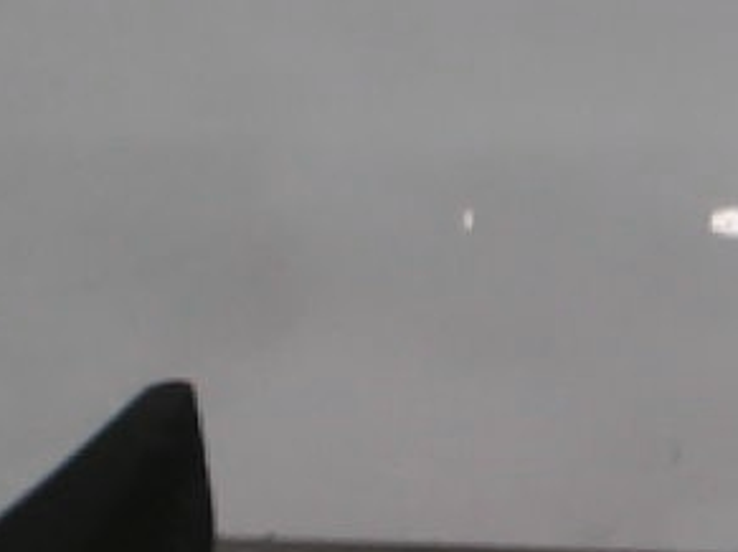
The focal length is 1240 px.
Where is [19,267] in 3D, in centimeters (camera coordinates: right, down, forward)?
(-9.0, -0.3, 33.9)

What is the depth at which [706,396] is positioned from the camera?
1.018 ft

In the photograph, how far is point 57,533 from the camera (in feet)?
0.299

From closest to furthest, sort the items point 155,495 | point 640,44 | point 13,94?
point 155,495, point 640,44, point 13,94

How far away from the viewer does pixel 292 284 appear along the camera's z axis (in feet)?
1.069

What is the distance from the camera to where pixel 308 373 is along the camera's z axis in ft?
1.078

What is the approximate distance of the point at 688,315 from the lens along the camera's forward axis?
1.010ft

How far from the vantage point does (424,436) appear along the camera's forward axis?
1.067 ft

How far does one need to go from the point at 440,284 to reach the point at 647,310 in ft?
0.174

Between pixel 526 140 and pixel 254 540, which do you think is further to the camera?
pixel 254 540

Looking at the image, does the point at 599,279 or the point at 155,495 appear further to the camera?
the point at 599,279

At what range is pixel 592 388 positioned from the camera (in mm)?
315

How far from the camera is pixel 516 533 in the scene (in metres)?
0.325

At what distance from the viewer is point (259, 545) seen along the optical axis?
339 millimetres

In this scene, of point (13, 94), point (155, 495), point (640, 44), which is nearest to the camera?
point (155, 495)

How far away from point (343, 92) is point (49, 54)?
77 millimetres

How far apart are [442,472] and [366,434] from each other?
2.2 cm

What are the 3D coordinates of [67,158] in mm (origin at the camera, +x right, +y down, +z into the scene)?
(-77, -31, 332)

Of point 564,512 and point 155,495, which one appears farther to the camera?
point 564,512

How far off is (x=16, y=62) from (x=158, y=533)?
0.827 ft

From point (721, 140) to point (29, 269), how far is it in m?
0.181

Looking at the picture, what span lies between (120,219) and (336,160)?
5.8 cm

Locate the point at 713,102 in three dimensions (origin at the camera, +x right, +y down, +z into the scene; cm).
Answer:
(8.6, -4.3, 29.9)
